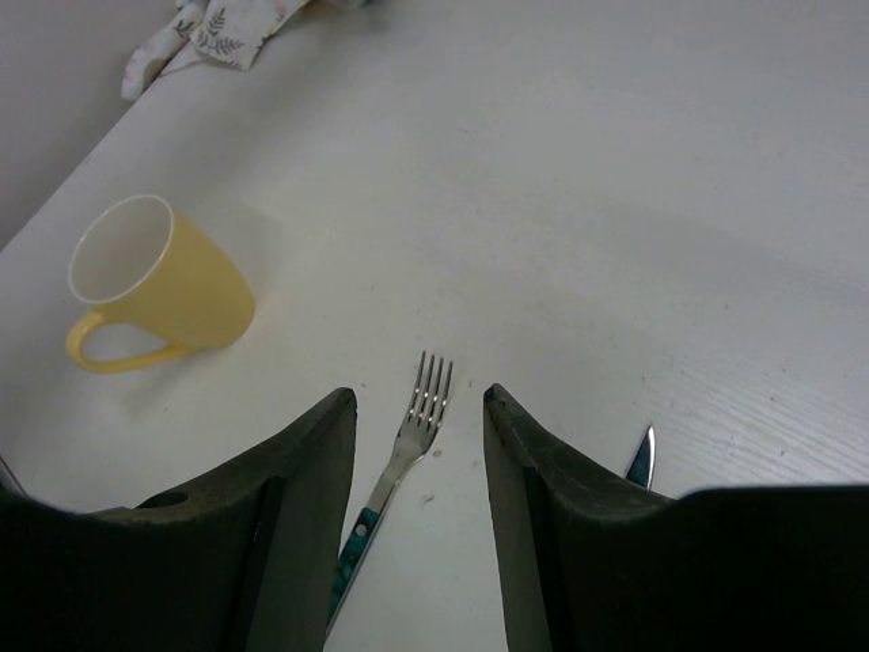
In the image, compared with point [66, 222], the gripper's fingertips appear lower.
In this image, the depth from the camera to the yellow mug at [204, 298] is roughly 356 millimeters.
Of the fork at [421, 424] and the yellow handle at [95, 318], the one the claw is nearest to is the fork.
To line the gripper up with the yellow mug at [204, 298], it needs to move 149 millimeters to the left.
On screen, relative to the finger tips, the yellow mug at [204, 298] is higher.
